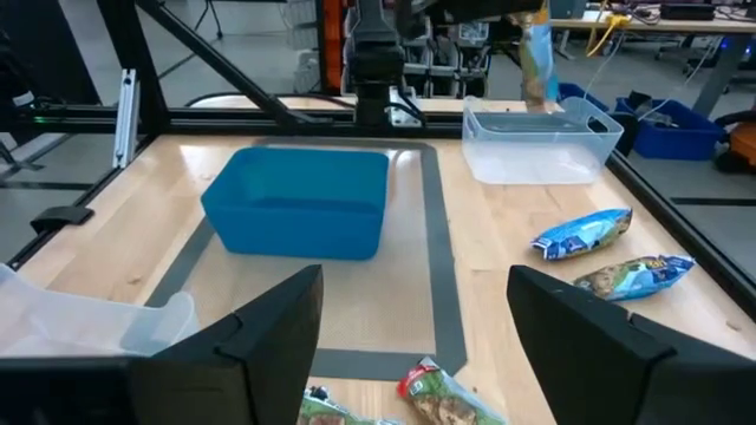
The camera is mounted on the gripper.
Determine the left-right offset of the blue-foil granola bar at pixel (x=538, y=59) from the fingertips. [inches] Answer: Right by 5.9 inches.
If the hand keeps moving straight where it points, how far until the fingertips are level with the blue-foil granola bar at pixel (x=538, y=59) in inches? Answer: 12.8 inches.
